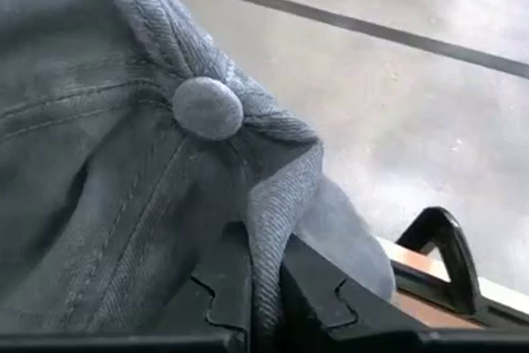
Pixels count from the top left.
Does the width of the top button near x=207, y=107 exceed 30mm? (Y/N)
N

Tell me how far into the scene the top button near x=207, y=107 sits, measured from the camera.
about 100mm

I'd like the distance from the camera to the grey hat near x=55, y=141.
about 100mm

